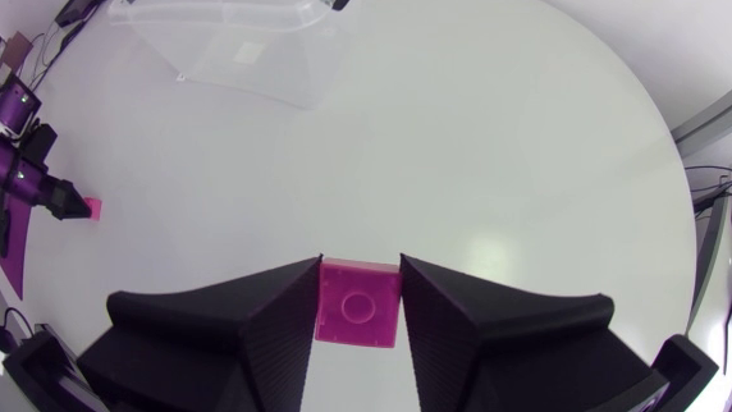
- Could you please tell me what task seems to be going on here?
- A robot gripper seems to be picking up or holding a small pink block above a white table.
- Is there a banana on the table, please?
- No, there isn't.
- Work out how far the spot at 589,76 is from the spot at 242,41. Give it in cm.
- ~53.9 cm.
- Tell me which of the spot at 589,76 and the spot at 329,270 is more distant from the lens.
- The spot at 589,76.
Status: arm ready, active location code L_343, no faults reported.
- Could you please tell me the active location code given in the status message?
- The active location code is L_343.
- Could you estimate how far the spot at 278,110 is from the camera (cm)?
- ~33.4 cm.
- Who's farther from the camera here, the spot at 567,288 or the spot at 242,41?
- The spot at 567,288.
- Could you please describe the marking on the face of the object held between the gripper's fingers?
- It has a round, circular marking in the middle of its face.
